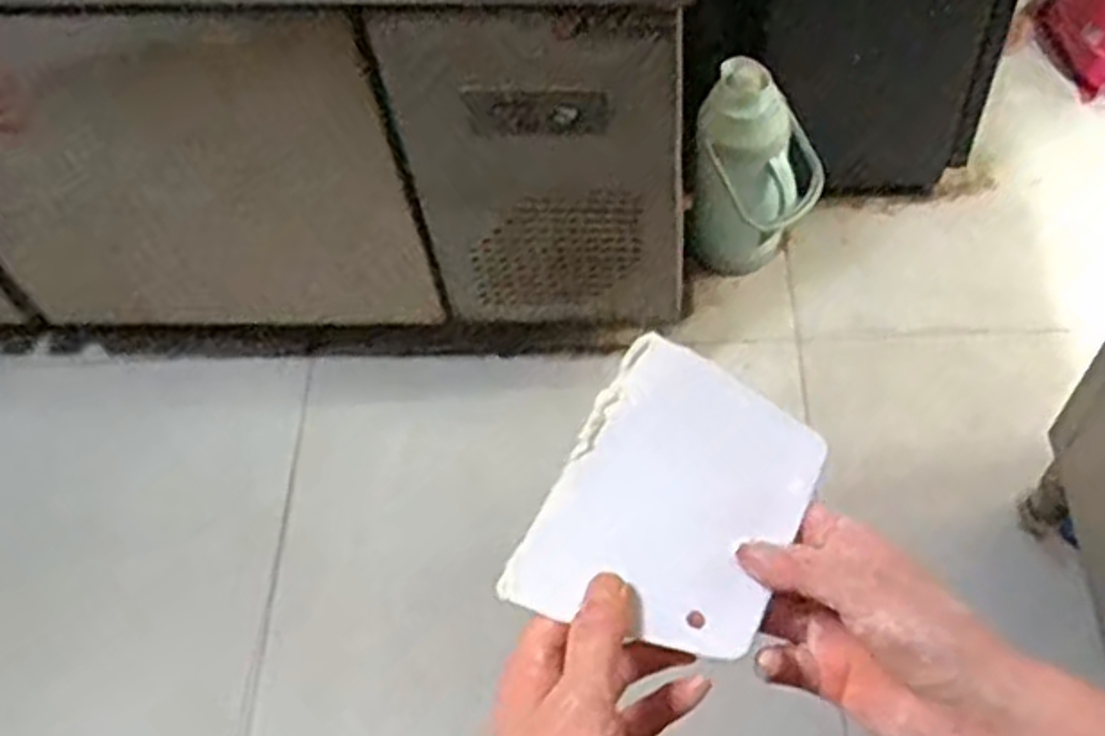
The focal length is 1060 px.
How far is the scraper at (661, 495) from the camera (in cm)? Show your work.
Edge pixels: (690, 348), (554, 621)
Real size ≈ 12.4 cm
Size in pixels = √((690 − 554)² + (621 − 348)²) = 305 px
Distance from the camera = focal length × real size / size in pixels = 1060 × 12.4 / 305 = 43.1 cm
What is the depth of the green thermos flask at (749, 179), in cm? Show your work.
Edge pixels: (749, 56), (737, 276)
Real size ≈ 34.0 cm
Size in pixels = √((749 − 737)² + (276 − 56)²) = 220 px
Distance from the camera = focal length × real size / size in pixels = 1060 × 34.0 / 220 = 163.8 cm
